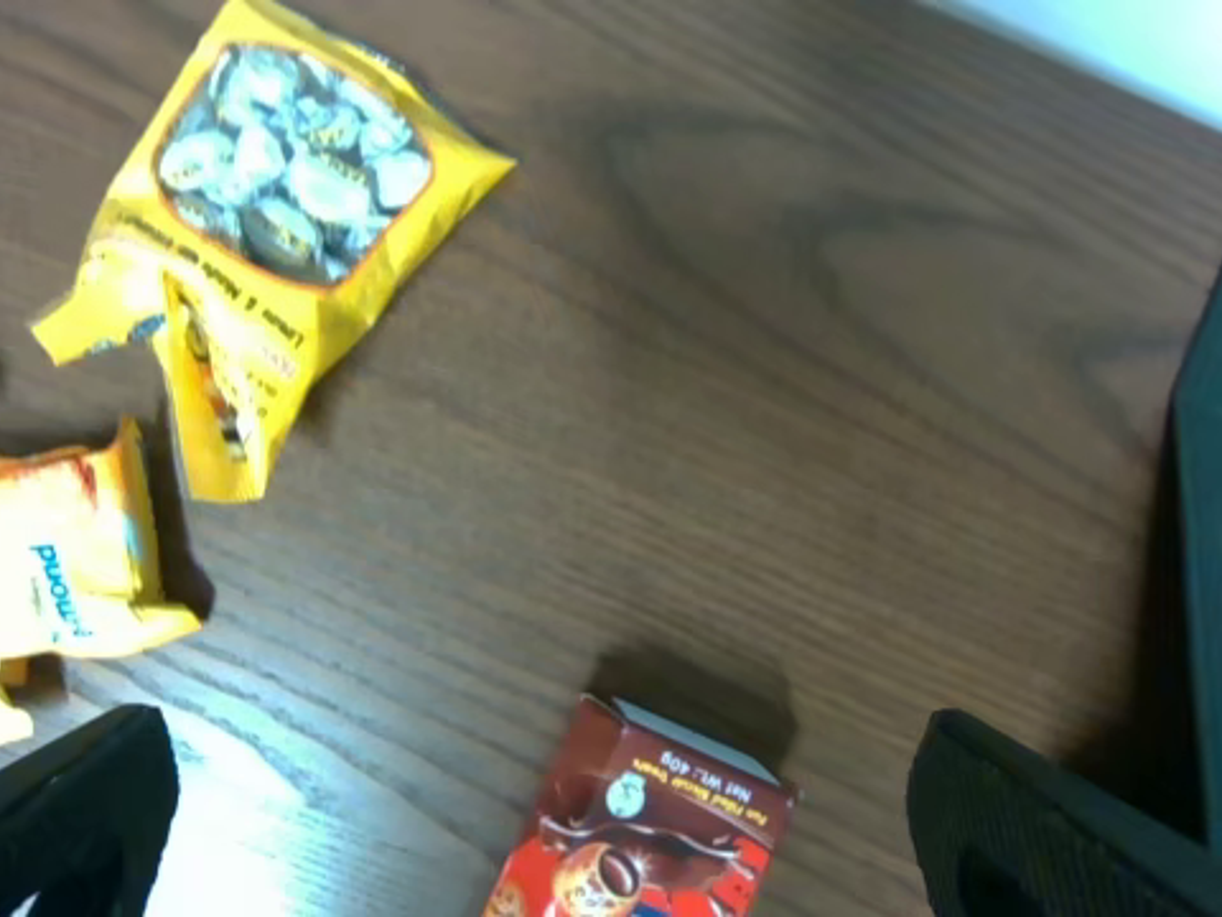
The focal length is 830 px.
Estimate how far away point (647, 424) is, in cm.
29.6
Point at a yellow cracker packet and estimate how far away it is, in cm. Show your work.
Location: (301, 179)
Edges: (131, 157), (362, 333)
Span in pixels = sqrt((362 - 131)^2 + (333 - 157)^2) = 290 px
Actual span ≈ 9.0 cm
Distance = focal length * actual span / span in pixels = 830 * 9.0 / 290 = 25.8 cm
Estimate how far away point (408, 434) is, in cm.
29.0
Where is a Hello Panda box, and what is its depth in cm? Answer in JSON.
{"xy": [658, 826], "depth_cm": 24.7}
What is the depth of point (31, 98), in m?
0.287
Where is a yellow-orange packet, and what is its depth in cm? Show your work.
Location: (57, 505)
Edges: (51, 451), (98, 655)
Span in pixels = sqrt((98 - 51)^2 + (655 - 451)^2) = 209 px
Actual span ≈ 6.6 cm
Distance = focal length * actual span / span in pixels = 830 * 6.6 / 209 = 26.2 cm
